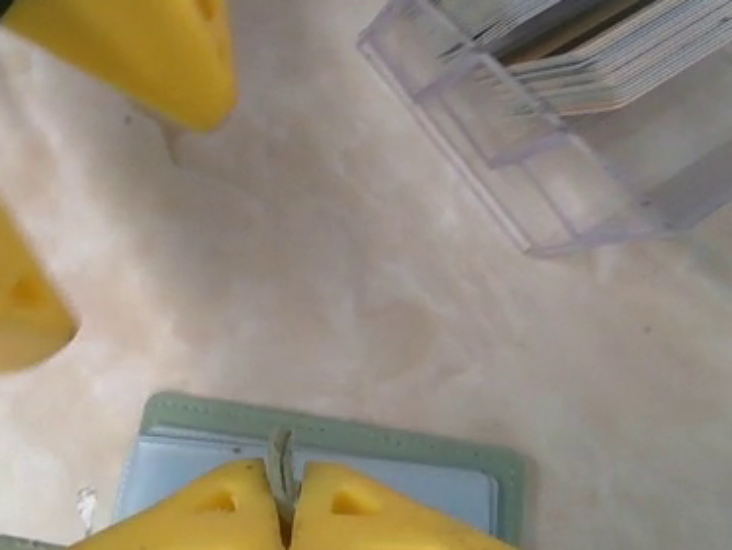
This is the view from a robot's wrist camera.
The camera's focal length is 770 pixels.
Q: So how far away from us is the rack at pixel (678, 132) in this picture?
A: 25.7 cm
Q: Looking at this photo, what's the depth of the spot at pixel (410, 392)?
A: 22.3 cm
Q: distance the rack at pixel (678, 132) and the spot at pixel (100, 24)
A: 18.3 cm
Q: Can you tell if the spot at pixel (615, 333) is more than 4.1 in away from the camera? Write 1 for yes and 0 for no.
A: 1
